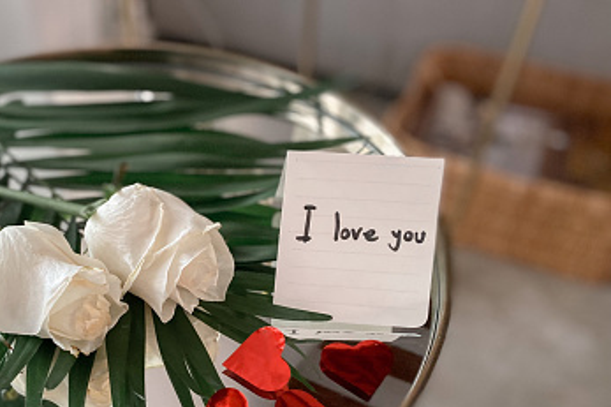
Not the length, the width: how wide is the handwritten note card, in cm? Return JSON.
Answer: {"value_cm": 7.4}
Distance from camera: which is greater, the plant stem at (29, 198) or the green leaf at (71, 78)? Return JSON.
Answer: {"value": "green leaf"}
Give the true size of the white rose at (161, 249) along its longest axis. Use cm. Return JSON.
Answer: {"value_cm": 6.9}
